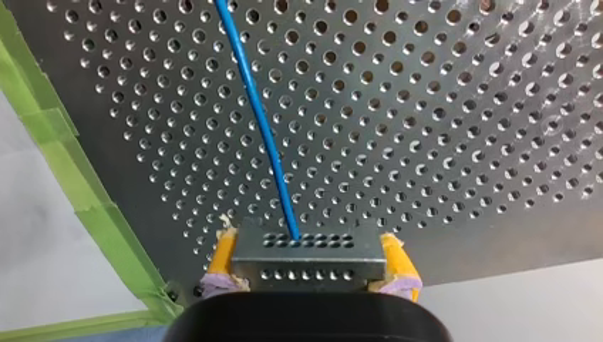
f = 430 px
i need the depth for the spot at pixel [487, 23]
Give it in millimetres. 266 mm
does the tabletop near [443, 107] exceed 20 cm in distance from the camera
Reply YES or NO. YES
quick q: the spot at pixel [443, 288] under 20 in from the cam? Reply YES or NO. YES
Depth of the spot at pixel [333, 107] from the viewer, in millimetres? 306 mm
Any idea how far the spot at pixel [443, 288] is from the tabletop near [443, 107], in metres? 0.174 m
